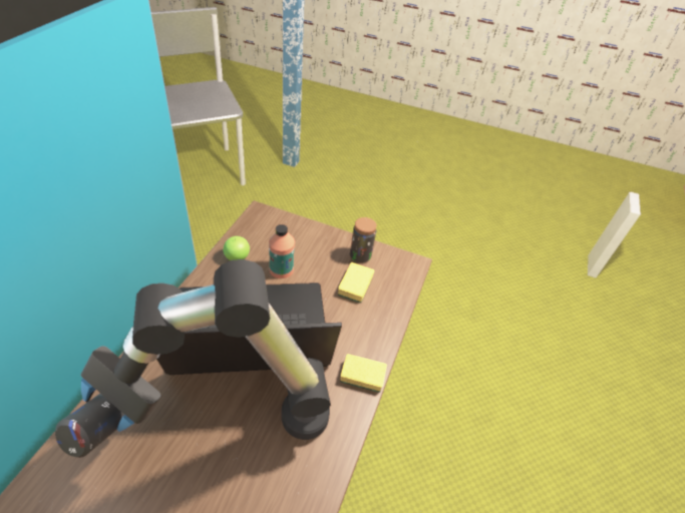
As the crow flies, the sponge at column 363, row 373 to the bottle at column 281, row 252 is 352 millimetres.
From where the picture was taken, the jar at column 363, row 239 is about 1239 millimetres away.
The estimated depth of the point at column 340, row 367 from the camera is 1074 millimetres.
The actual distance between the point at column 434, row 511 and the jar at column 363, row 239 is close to 1043 millimetres.
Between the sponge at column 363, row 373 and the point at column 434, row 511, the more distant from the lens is the point at column 434, row 511.
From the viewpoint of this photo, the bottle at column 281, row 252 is 1172 millimetres away.
